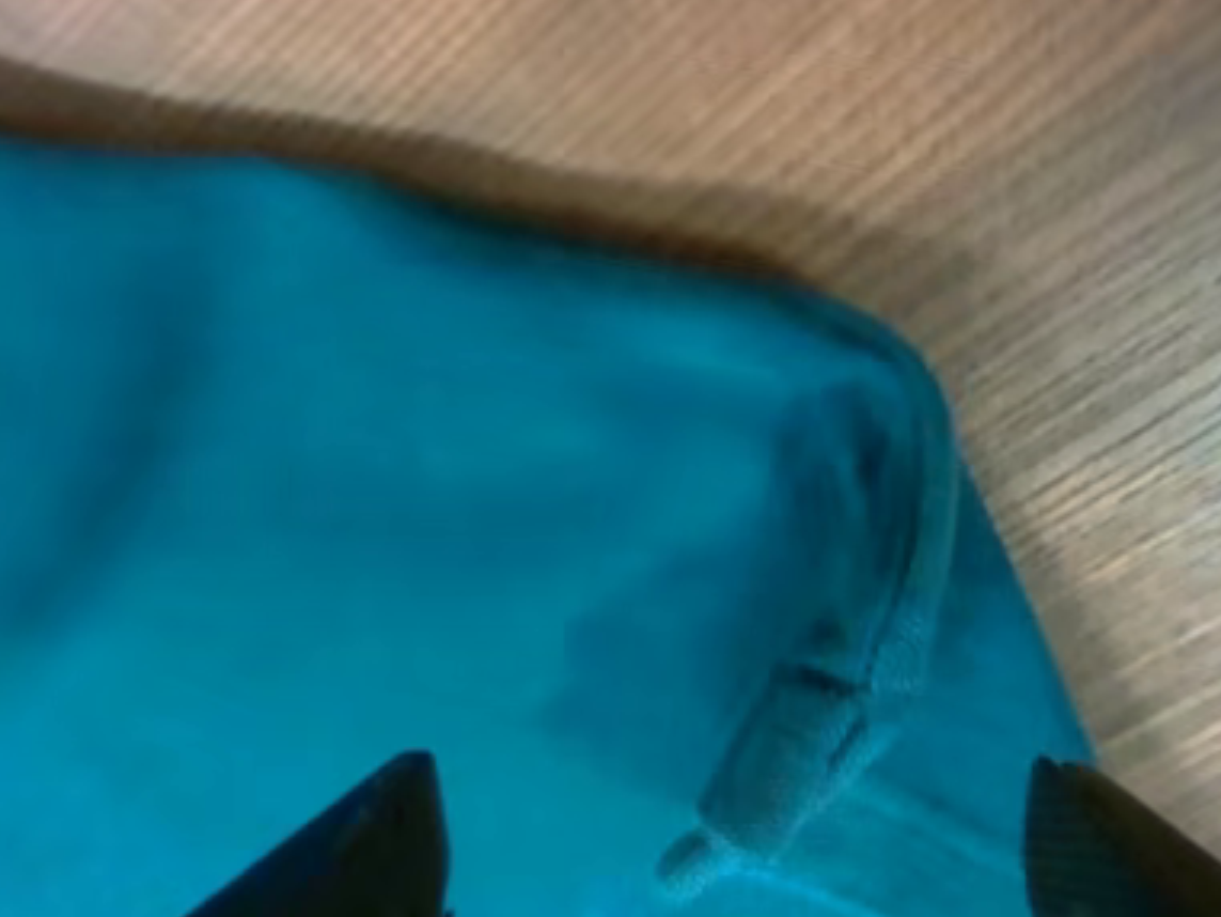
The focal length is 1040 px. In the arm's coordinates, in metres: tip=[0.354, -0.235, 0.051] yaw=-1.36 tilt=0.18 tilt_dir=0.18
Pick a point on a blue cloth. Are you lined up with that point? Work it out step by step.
Blue cloth: pixel (274, 476)
Spot straight below the gripper: (759, 561)
Gap right in the image ≈ -0.071 m
Gap up in the image ≈ 0.011 m
Image right, in the arm's axes = (cos(yaw), sin(yaw)) = (cos(-1.36), sin(-1.36)) = (0.209, -0.978)
Image up, in the arm's axes = (-sin(yaw), cos(yaw)) = (0.978, 0.209)
Move = gap right × image right + gap up × image up = -0.071 × (0.209, -0.978) + 0.011 × (0.978, 0.209) = (-0.004, 0.072) m
New position = tip + move = (0.354, -0.235) + (-0.004, 0.072) = (0.350, -0.163) m
Length of the move = √((-0.004)² + 0.072²) = 0.072 m
Lined up (within 0.02 m)? 0.072 ≥ 0.02, so no
